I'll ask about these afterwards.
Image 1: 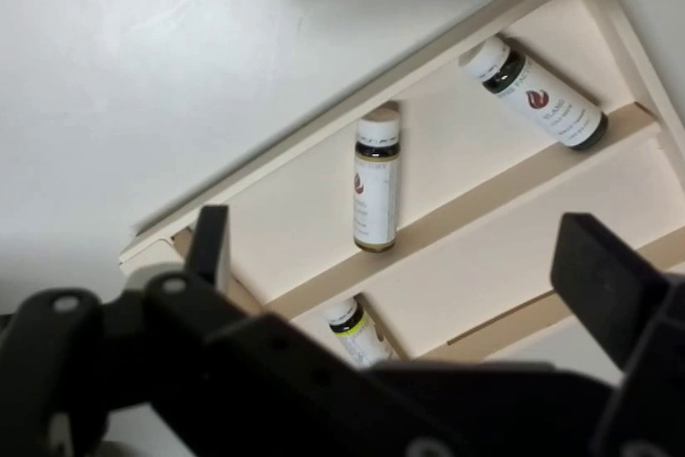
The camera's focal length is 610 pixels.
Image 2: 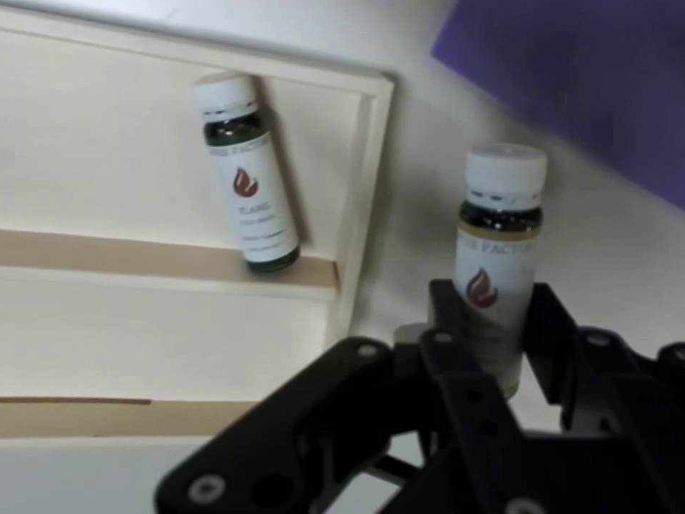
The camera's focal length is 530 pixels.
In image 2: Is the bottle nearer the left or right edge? left
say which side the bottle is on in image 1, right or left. right
